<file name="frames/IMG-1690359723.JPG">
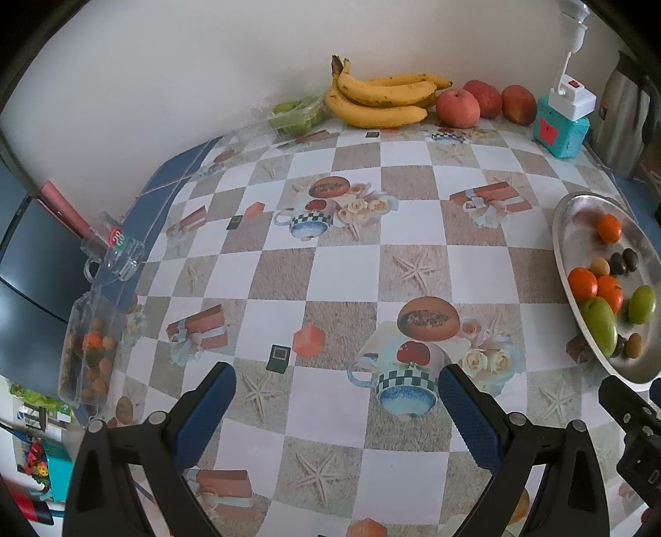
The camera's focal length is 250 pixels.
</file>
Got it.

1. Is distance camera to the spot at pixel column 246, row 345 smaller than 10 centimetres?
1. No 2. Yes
1
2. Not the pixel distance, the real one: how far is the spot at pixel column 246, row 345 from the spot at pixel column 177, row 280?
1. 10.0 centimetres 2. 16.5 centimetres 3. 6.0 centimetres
2
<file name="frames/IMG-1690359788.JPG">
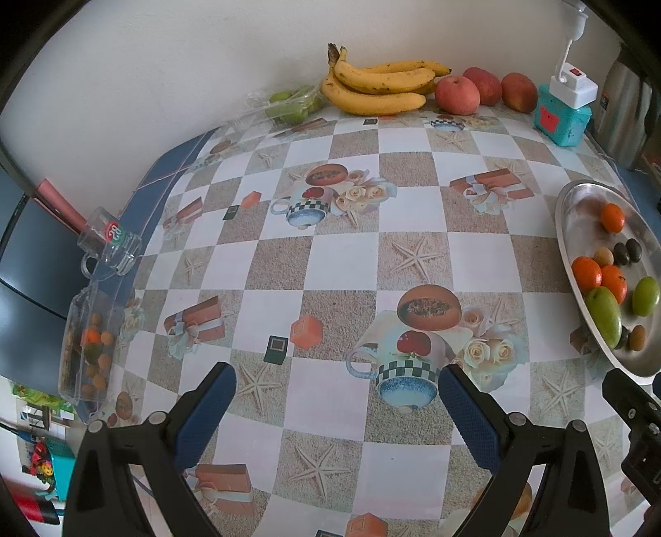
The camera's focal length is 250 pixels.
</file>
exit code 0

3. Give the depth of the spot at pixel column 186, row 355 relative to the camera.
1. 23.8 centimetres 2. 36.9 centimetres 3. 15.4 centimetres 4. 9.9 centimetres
1
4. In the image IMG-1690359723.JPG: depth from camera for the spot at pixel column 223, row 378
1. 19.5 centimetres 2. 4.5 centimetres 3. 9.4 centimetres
3
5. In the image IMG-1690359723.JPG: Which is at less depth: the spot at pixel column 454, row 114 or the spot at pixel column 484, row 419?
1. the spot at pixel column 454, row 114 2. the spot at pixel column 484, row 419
2
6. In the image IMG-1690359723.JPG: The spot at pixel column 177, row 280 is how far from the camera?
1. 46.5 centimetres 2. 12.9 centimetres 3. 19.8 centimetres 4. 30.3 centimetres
4
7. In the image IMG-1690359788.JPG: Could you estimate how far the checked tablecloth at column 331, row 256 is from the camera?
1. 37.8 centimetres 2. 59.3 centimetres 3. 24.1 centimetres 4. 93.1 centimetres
3
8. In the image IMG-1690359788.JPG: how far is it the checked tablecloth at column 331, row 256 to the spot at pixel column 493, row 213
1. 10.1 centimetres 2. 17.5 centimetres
2
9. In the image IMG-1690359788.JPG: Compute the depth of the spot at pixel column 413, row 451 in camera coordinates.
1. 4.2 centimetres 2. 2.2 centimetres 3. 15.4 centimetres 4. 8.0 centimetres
3
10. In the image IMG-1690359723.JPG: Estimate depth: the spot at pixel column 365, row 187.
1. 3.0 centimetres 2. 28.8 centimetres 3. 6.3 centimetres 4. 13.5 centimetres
2
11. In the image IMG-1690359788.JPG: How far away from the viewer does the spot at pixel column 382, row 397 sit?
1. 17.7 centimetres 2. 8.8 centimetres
1
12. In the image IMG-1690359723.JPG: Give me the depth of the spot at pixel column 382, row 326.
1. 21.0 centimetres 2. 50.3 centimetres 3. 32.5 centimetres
1
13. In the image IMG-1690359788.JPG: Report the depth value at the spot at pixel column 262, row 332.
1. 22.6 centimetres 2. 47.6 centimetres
1
